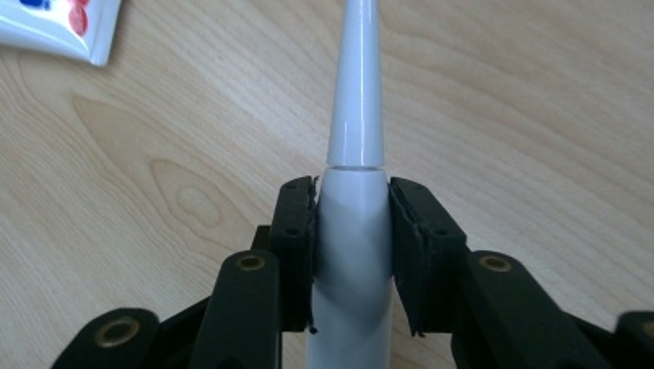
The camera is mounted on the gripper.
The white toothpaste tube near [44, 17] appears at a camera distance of 16 cm.
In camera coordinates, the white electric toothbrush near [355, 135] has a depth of 9 cm.
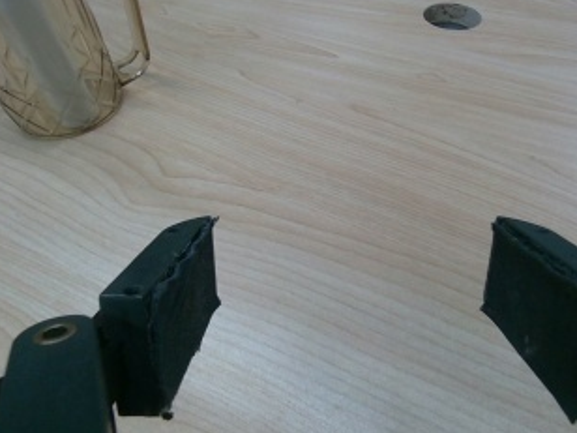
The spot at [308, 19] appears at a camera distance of 35 cm.
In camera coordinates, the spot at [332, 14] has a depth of 35 cm.
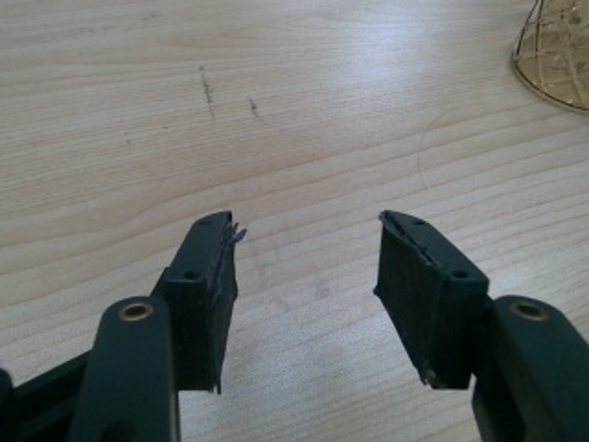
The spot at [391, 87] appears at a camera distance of 21 cm.
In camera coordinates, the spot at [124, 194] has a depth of 17 cm.
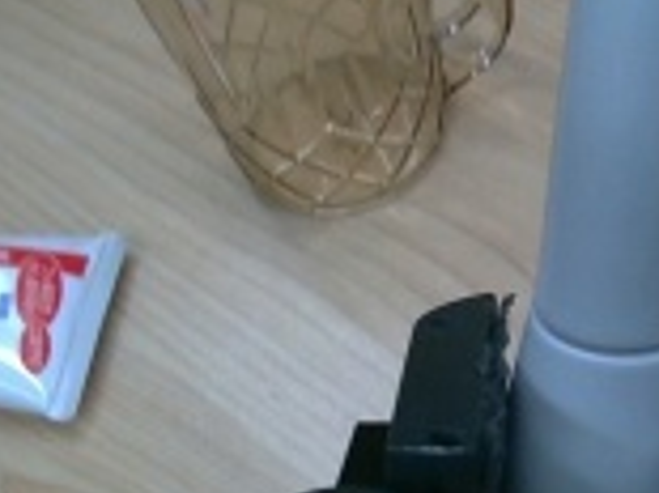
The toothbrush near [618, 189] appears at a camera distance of 8 cm.
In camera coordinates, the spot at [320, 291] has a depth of 28 cm.
